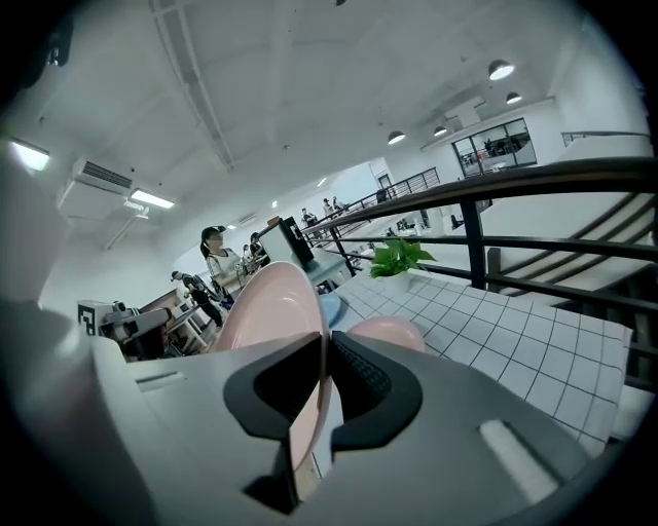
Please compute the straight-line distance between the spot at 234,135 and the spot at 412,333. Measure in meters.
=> 3.976 meters
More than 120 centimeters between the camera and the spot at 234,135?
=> yes
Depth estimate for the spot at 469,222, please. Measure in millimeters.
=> 457 millimeters
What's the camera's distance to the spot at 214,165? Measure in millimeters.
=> 2778 millimeters
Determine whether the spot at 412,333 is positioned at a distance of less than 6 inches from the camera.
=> no
